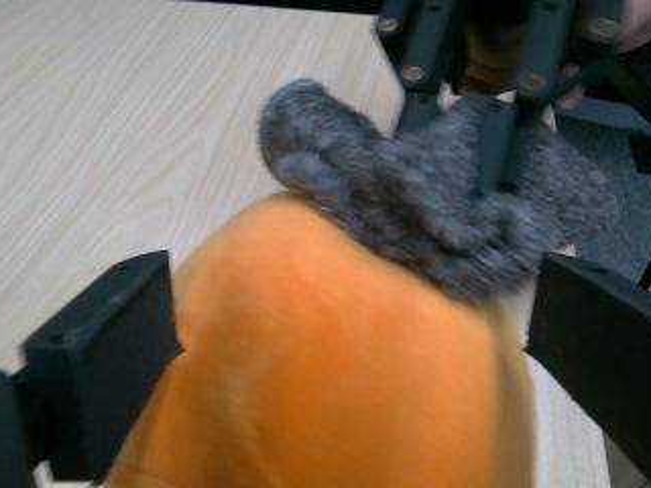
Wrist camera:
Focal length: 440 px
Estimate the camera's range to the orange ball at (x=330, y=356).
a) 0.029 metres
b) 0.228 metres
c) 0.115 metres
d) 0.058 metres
c)
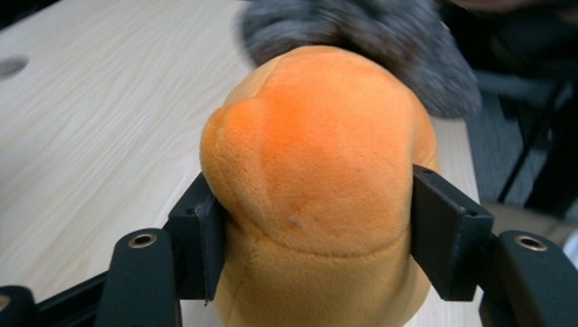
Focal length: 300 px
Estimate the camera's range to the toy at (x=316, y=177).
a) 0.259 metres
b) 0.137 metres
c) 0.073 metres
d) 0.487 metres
c)
